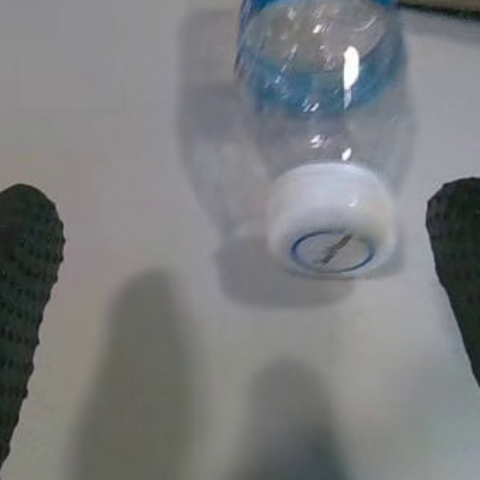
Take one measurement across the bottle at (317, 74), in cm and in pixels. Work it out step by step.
Physical size ≈ 4.8 cm
Opposite edges: (237, 77), (404, 71)
Apparent size = √((404 - 237)² + (77 - 71)²) = 167 px
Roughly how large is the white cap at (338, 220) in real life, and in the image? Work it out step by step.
Physical size ≈ 2.7 cm
Opposite edges: (268, 220), (394, 220)
Apparent size = 394 - 268 = 126 px
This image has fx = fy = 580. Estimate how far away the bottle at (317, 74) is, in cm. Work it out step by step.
Depth = focal length × physical size / apparent size = 580 × 4.8 / 167 = 16.7 cm
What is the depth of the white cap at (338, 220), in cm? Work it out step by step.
Depth = focal length × physical size / apparent size = 580 × 2.7 / 126 = 12.4 cm
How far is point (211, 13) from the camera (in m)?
0.242
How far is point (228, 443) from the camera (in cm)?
11.1
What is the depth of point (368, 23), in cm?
15.5
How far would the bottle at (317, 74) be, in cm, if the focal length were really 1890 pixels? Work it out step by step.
Depth = focal length × physical size / apparent size = 1890 × 4.8 / 167 = 54.3 cm
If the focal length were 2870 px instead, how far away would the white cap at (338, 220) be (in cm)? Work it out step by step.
Depth = focal length × physical size / apparent size = 2870 × 2.7 / 126 = 61.5 cm
